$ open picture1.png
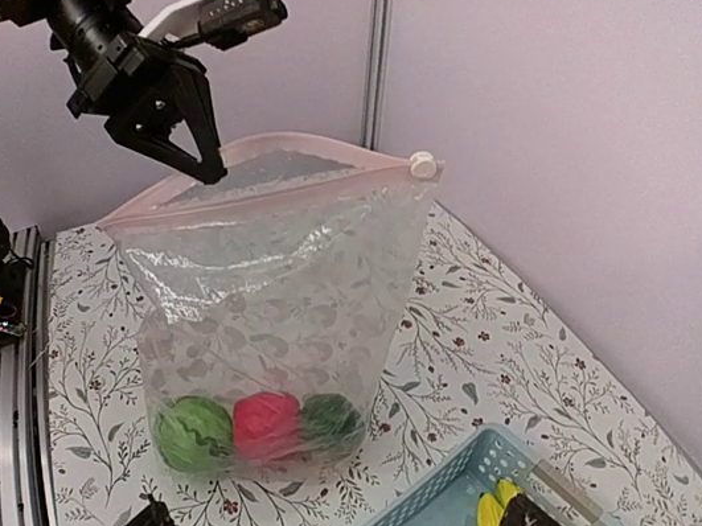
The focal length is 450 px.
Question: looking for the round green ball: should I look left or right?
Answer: Left.

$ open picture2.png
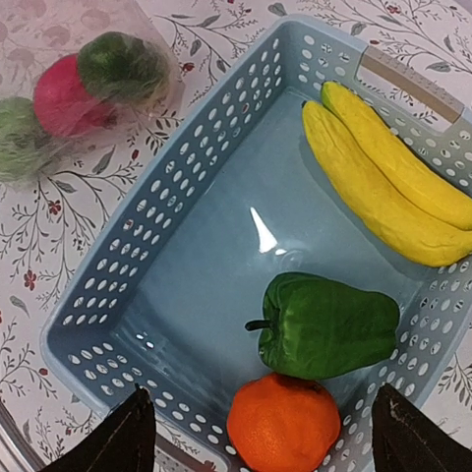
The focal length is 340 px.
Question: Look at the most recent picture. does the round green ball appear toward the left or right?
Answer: Left.

